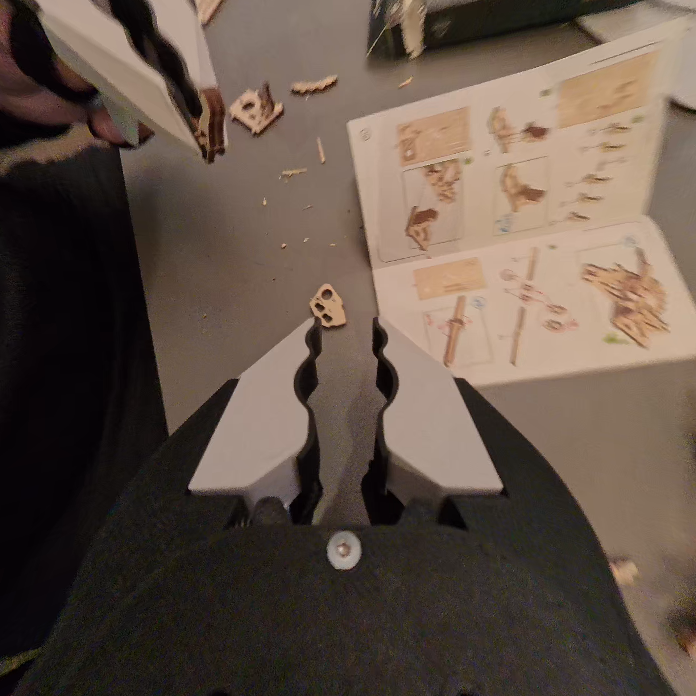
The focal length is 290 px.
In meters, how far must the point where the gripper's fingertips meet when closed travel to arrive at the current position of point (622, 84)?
0.189

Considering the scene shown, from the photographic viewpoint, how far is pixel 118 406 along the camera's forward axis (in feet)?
0.689

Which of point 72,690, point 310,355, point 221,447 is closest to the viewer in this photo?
point 72,690

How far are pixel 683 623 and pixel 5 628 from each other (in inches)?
14.52

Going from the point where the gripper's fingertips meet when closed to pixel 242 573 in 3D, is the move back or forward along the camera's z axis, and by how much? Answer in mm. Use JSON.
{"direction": "back", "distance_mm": 106}

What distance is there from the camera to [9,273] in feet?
0.549

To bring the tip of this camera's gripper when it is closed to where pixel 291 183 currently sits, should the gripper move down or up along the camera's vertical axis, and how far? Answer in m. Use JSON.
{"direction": "up", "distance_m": 0.118}

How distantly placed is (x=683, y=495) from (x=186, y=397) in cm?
27.6

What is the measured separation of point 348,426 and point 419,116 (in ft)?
0.604

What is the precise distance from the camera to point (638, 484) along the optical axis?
0.460 feet

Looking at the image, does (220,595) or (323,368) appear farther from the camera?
(323,368)

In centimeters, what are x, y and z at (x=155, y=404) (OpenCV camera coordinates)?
(-13.6, 4.0, 20.6)

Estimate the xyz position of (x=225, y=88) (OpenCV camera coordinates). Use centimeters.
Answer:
(-11.9, -25.2, 28.3)

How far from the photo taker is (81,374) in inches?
7.85

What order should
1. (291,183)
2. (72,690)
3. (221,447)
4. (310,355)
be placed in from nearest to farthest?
(72,690) < (221,447) < (310,355) < (291,183)

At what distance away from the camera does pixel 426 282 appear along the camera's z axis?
0.187m

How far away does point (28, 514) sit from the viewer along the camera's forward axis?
172 millimetres

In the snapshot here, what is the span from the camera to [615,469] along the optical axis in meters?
0.144

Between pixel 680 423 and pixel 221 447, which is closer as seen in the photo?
pixel 221 447

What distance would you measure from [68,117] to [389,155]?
227 mm

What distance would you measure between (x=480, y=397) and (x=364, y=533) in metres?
0.054

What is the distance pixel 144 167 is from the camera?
0.898 ft

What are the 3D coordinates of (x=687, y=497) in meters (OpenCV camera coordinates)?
(0.158, 0.070, 0.135)

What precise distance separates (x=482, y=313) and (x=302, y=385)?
129mm

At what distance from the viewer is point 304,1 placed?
298mm

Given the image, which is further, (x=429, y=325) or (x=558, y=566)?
(x=429, y=325)

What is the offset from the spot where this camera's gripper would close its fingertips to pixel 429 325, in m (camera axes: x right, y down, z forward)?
(0.050, 0.001, 0.027)
